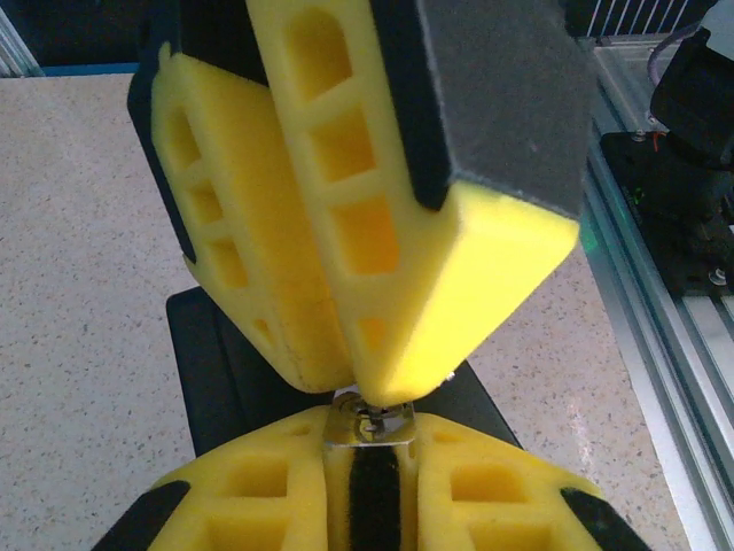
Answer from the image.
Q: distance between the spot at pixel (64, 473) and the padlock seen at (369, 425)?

about 31.5 cm

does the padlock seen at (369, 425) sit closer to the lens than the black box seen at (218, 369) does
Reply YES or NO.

YES

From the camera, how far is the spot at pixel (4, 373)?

about 33.9 cm

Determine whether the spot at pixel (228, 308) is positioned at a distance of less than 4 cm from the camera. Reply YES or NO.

NO

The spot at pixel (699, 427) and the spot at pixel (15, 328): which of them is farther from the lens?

the spot at pixel (15, 328)

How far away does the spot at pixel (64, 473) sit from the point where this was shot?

about 29.3 cm

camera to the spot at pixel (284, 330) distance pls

about 7.7 cm

